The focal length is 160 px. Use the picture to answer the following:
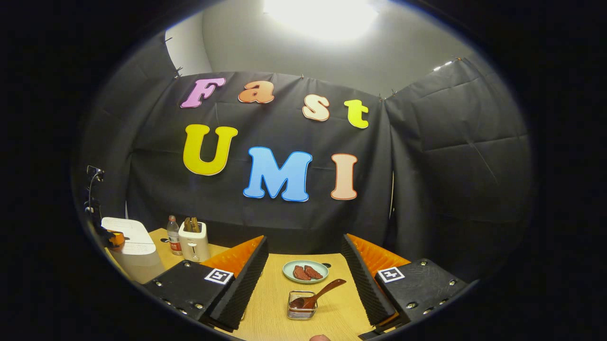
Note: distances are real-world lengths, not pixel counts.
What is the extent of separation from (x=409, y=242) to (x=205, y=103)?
5.168 ft

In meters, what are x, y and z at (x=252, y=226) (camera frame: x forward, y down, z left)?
(0.722, 0.317, 0.273)

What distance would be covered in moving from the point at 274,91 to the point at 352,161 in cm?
73.0

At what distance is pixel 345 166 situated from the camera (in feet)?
2.89

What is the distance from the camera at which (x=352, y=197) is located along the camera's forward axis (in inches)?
33.63

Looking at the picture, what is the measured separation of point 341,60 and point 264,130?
1634 mm

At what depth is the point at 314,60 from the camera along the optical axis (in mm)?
1327

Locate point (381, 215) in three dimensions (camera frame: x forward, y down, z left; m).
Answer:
(0.858, 0.310, -0.488)

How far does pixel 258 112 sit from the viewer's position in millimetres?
821

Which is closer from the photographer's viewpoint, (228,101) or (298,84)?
(228,101)

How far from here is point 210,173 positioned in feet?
2.31

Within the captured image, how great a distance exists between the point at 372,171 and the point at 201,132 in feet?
3.55

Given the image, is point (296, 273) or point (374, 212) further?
point (374, 212)

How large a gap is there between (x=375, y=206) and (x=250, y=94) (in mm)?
1135

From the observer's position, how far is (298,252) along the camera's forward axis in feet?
2.42

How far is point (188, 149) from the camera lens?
2.229 ft

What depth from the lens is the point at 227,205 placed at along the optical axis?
2.333 feet

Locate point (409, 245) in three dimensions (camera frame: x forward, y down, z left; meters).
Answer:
(0.618, 0.470, -0.591)

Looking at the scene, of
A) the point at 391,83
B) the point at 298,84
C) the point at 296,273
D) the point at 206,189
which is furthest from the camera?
the point at 391,83

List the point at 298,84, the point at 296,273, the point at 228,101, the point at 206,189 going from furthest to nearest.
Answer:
the point at 298,84, the point at 228,101, the point at 206,189, the point at 296,273

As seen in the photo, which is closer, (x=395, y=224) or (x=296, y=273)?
(x=296, y=273)

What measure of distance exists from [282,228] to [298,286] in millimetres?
374

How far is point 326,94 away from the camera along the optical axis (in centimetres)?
96.0
